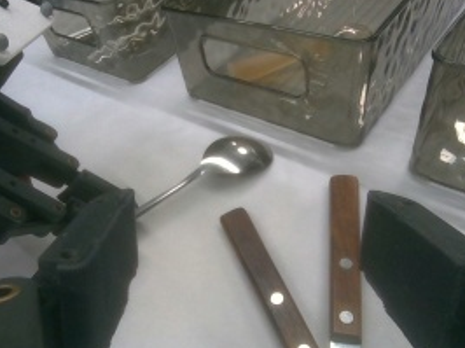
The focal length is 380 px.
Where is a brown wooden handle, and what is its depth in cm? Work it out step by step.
Location: (298, 341)
Edges: (261, 301), (286, 288)
Apparent size = √((286 - 261)² + (301 - 288)²) = 28 px
Real size ≈ 1.3 cm
Distance = focal length · real size / apparent size = 380 · 1.3 / 28 = 17.6 cm
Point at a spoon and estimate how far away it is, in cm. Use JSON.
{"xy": [236, 156], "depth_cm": 25.1}
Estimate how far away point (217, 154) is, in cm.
25.1
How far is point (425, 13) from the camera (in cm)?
24.8
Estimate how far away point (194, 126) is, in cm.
29.4
